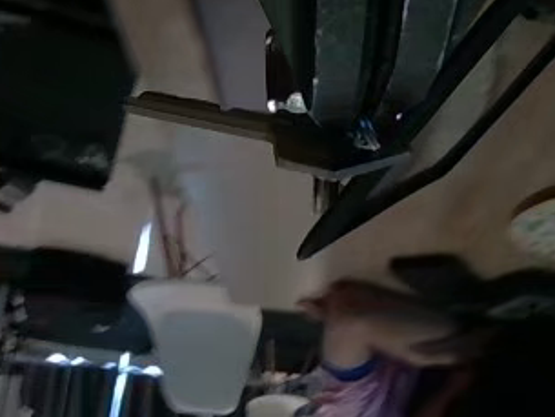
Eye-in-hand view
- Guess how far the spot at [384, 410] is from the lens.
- 99.3 cm
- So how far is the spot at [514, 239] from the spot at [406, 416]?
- 43.6 cm
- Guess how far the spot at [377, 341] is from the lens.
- 88.8 cm
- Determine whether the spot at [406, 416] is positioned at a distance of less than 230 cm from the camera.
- Yes
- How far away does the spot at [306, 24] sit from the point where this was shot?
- 8.2 cm
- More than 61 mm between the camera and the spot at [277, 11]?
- Yes
